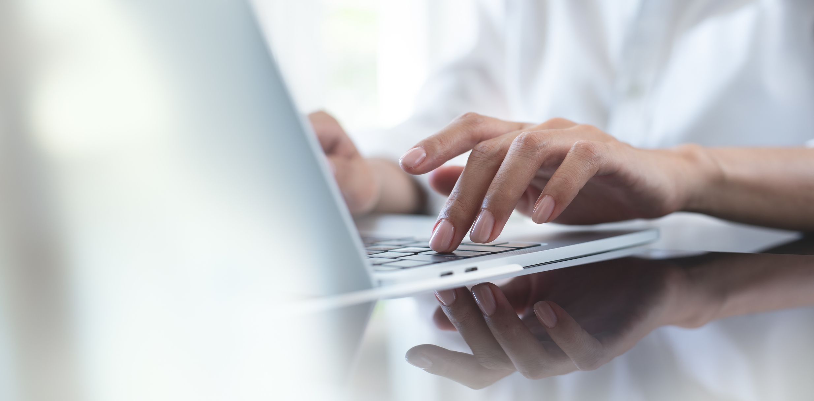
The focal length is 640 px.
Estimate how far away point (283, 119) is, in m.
0.230
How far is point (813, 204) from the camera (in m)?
0.495
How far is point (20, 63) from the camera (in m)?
0.215
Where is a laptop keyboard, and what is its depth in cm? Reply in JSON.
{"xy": [426, 255], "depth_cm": 33.5}
